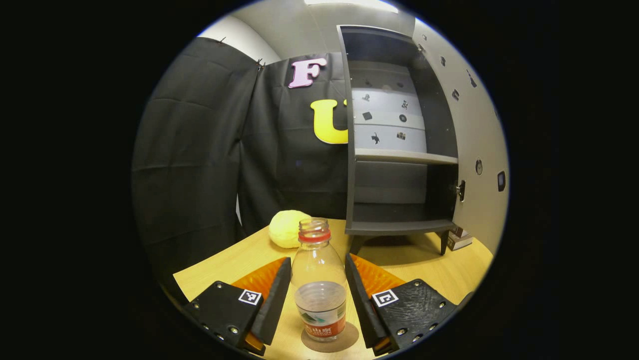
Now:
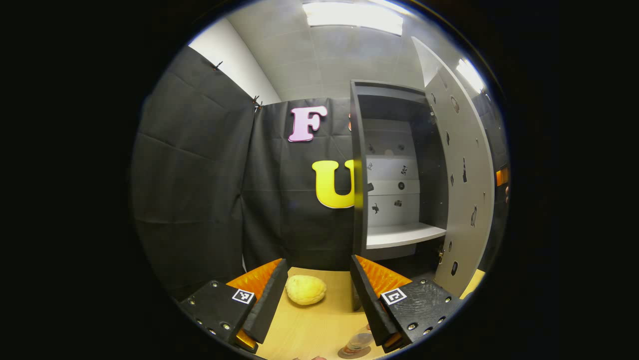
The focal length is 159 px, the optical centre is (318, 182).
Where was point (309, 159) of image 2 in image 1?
[308, 101]
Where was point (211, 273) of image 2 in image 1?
[201, 222]
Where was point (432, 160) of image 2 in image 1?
[431, 90]
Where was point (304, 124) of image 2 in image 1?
[303, 73]
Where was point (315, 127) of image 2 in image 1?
[315, 74]
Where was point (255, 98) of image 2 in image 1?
[259, 60]
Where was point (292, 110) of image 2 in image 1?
[293, 63]
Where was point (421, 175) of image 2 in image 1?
[423, 110]
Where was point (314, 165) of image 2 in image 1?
[313, 104]
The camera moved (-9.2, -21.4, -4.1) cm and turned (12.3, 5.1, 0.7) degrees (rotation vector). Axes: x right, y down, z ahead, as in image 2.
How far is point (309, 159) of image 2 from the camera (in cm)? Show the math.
Same point in image 1: (308, 101)
Lens distortion: too large to triangulate
Depth by eye ≈ 102.9 cm
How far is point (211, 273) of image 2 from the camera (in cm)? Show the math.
Same point in image 1: (201, 222)
Lens distortion: too large to triangulate
Depth by eye ≈ 66.3 cm
